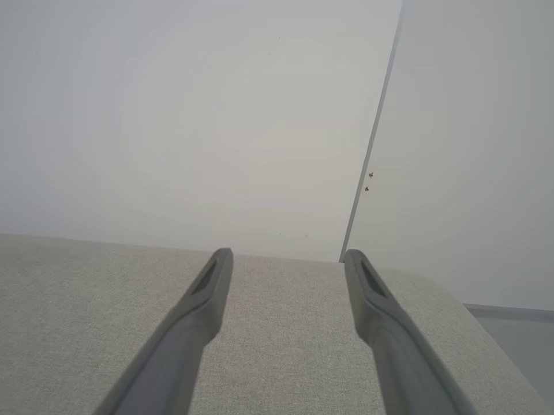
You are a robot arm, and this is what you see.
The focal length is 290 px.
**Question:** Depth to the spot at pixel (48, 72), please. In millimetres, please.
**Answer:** The depth is 533 mm.

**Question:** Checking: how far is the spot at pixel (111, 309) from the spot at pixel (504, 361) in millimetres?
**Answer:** They're about 510 mm apart.

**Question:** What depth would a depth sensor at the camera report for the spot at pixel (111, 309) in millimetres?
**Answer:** The camera is 344 mm from the spot at pixel (111, 309).

